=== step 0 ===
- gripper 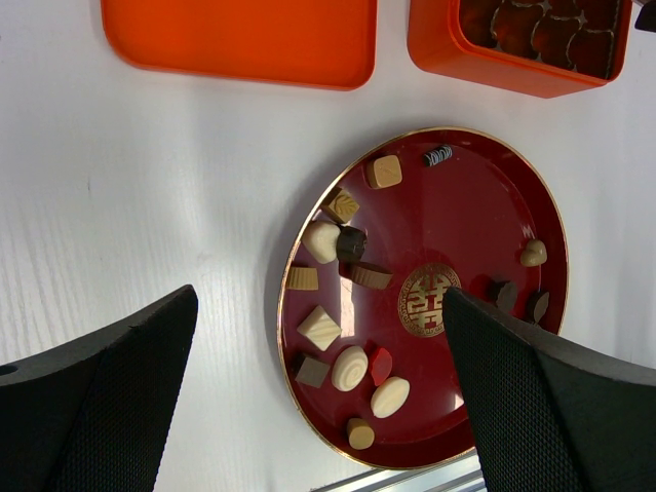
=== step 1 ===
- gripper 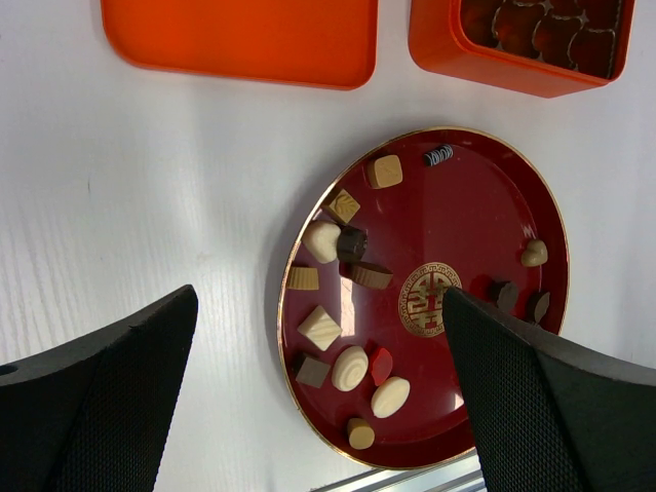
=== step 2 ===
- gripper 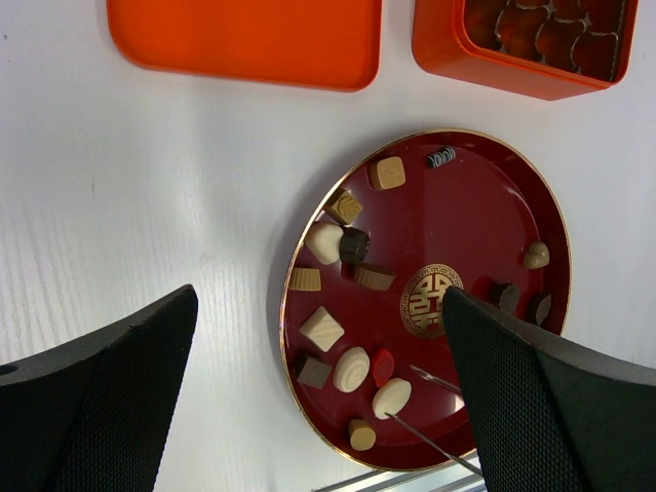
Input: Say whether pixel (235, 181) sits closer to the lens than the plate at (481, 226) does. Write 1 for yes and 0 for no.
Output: 1
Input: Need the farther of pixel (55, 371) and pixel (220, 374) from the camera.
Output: pixel (220, 374)
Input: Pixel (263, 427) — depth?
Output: about 32.5 centimeters
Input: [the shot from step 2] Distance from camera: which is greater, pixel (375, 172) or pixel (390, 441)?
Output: pixel (390, 441)
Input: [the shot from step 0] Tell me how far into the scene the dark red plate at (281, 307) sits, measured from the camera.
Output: about 29.0 centimeters
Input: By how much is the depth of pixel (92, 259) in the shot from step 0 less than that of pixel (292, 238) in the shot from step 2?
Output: 5.1 centimeters
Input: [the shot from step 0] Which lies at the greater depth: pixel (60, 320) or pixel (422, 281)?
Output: pixel (422, 281)
